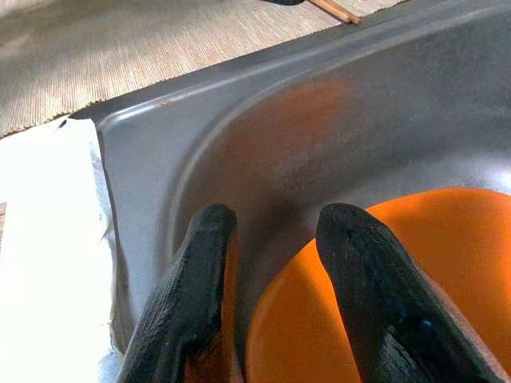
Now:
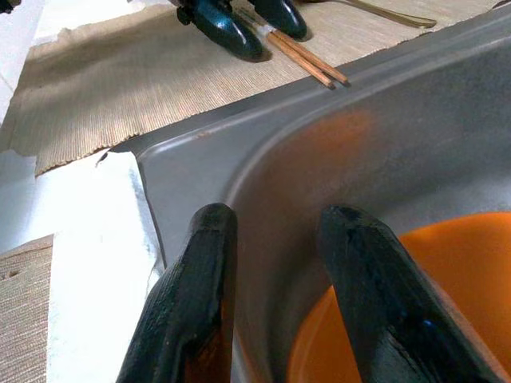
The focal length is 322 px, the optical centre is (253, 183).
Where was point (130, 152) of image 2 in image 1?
[90, 120]
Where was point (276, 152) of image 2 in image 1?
[240, 123]
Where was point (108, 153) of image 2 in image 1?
[68, 120]
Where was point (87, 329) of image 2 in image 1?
[33, 295]
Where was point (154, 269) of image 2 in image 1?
[104, 237]
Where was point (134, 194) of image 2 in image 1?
[91, 163]
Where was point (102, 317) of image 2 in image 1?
[49, 284]
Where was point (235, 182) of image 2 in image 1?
[195, 153]
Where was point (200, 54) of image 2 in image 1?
[172, 15]
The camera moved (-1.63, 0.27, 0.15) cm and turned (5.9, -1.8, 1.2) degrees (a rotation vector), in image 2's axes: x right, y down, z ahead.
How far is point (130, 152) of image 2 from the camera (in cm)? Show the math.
Match in image 1: (90, 120)
Lens distortion: small
With the camera's turn undone = (90, 120) rotated by (-5.9, 1.8, -1.2) degrees = (104, 158)
Parallax in x = 104 − 130 = -26 px
Pixels from centre = 104 − 253 = -149 px
Depth = (focal length × move right − pixels from centre × move ahead) ÷ parallax = (322 × (-1.63) − (-149) × 0.15) ÷ (-26) = (-524.86 − (-22.35)) ÷ (-26) = -502.51 ÷ (-26) = 19.3 cm
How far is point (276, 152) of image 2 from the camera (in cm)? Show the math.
Match in image 1: (240, 123)
Lens distortion: small
With the camera's turn undone = (240, 123) rotated by (-5.9, 1.8, -1.2) degrees = (249, 157)
Parallax in x = 249 − 276 = -27 px
Pixels from centre = 249 − 253 = -4 px
Depth = (focal length × move right − pixels from centre × move ahead) ÷ parallax = (322 × (-1.63) − (-4) × 0.15) ÷ (-27) = (-524.86 − (-0.6)) ÷ (-27) = -524.26 ÷ (-27) = 19.4 cm
